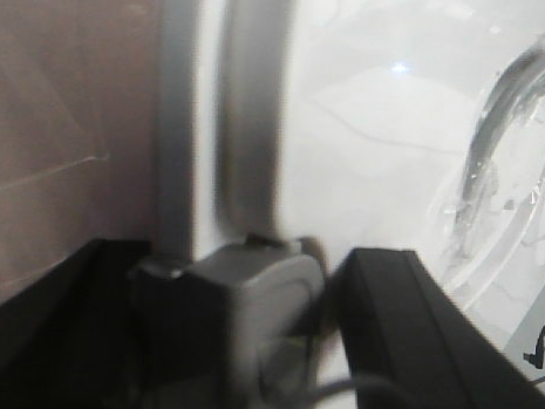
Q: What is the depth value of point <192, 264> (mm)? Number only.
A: 97
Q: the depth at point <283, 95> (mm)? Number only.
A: 91
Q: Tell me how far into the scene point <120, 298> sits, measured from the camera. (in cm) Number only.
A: 9.3
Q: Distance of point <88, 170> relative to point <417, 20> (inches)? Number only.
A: 2.9
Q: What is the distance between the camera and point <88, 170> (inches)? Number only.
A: 4.2
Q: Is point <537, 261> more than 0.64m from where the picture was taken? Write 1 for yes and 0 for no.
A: 0
